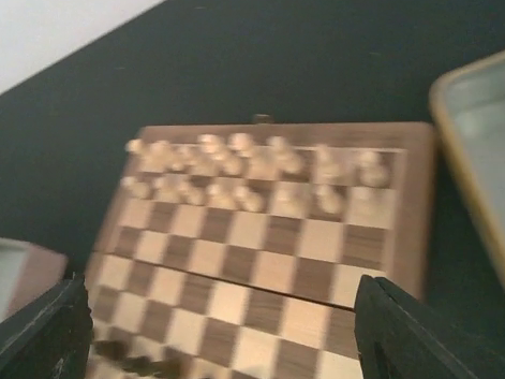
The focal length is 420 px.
Would lining up on the embossed metal tray near (494, 106) mean heading right? Answer yes or no.
Answer:
Yes
From the fingertips, how far forward (along the gripper axis) is the embossed metal tray near (494, 106)? Reply in plain English.
Answer:
Around 22.7 cm forward.
